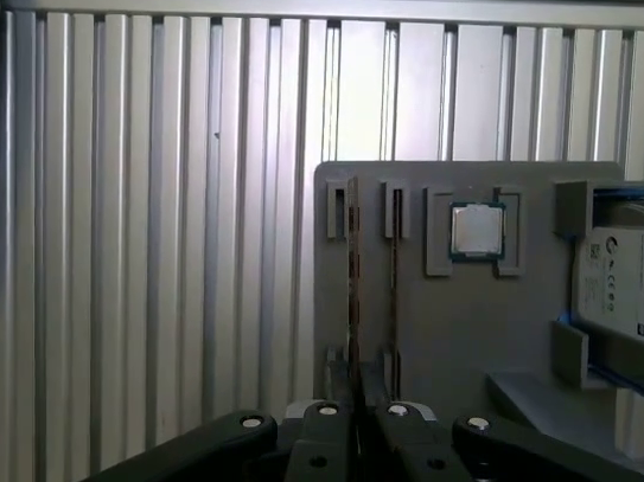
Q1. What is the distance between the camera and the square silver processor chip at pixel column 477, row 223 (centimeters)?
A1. Looks like 29.9 cm.

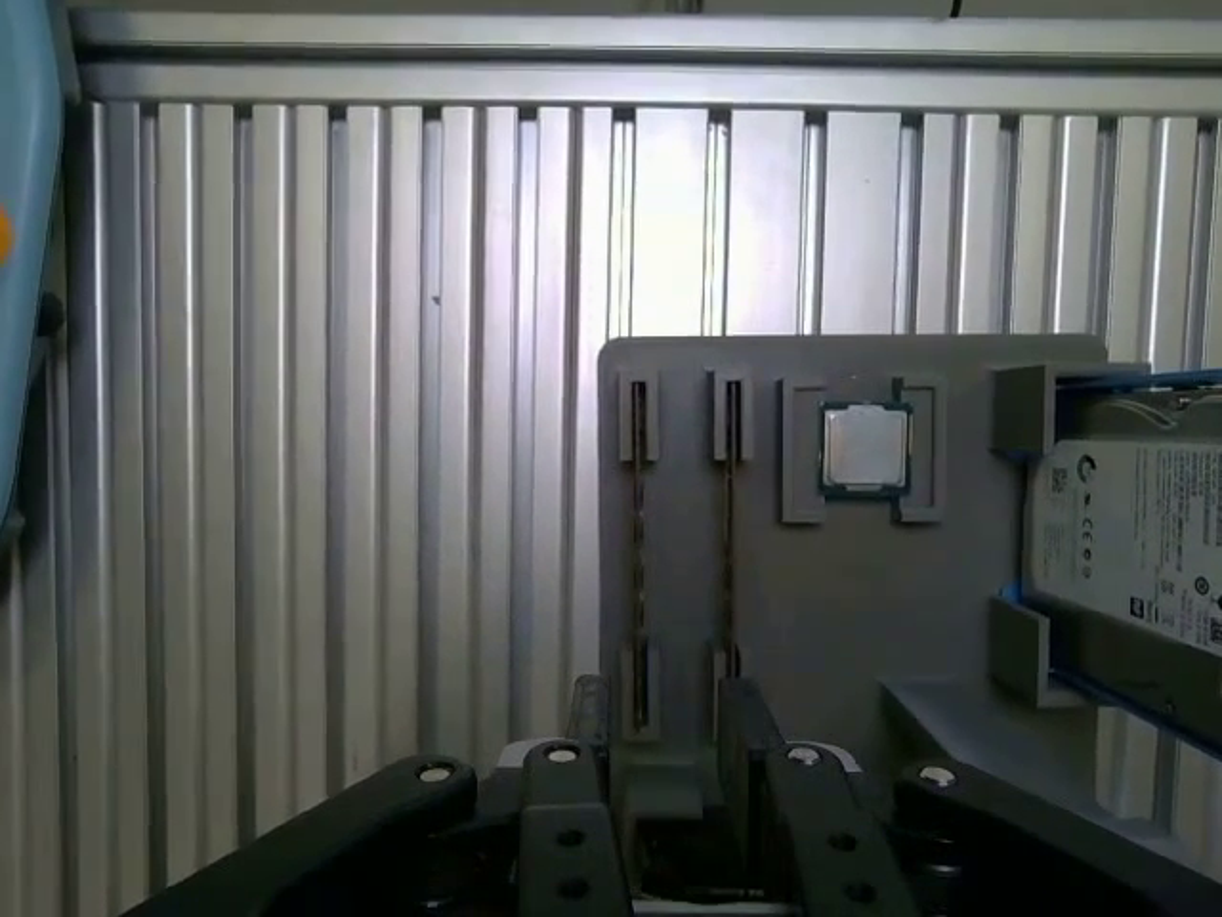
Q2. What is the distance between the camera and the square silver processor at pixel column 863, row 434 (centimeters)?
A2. Looks like 29.3 cm.

